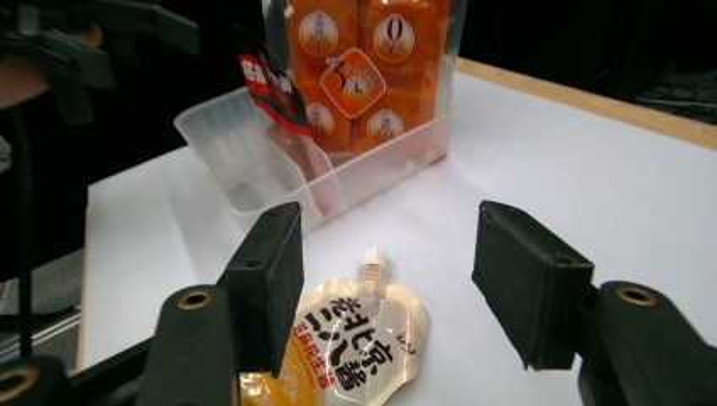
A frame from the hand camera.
How far away does point 303,39 sit from the point where this was shot?
Approx. 33.2 cm.

Point to a sauce pouch, then give the depth in cm.
355,347, 21.9 cm

